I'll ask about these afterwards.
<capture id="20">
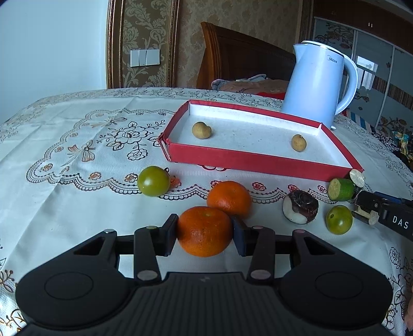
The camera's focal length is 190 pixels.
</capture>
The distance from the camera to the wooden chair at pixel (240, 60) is 129.7 centimetres.
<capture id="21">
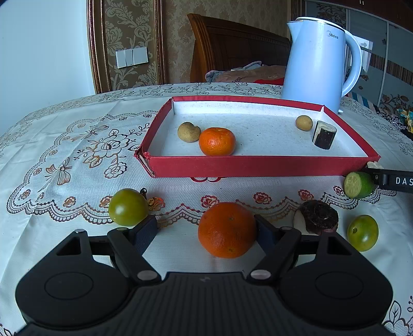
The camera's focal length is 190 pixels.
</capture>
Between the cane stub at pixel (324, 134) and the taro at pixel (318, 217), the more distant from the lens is the cane stub.
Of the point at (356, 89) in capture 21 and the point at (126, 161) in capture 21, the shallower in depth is the point at (126, 161) in capture 21.
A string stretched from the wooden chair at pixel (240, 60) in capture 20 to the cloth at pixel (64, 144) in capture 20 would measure 140.6 centimetres.
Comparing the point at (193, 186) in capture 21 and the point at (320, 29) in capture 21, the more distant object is the point at (320, 29) in capture 21.
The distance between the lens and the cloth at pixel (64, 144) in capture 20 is 28.2 centimetres.
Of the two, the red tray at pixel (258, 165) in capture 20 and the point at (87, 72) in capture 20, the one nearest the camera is the red tray at pixel (258, 165) in capture 20.
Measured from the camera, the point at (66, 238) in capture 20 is 14.6 centimetres away.
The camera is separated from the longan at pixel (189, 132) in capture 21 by 26.0 centimetres.
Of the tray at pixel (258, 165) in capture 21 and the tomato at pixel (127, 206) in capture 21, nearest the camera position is the tomato.
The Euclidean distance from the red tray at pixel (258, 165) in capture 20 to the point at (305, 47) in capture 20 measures 35.4 centimetres.
